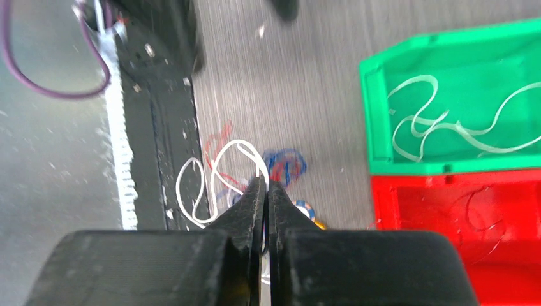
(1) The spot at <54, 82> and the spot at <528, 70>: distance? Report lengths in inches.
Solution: My estimate is 23.2 inches.
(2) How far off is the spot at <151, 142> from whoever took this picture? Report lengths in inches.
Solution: The depth is 14.5 inches.
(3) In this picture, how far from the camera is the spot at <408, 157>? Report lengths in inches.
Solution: It's roughly 11.7 inches from the lens.
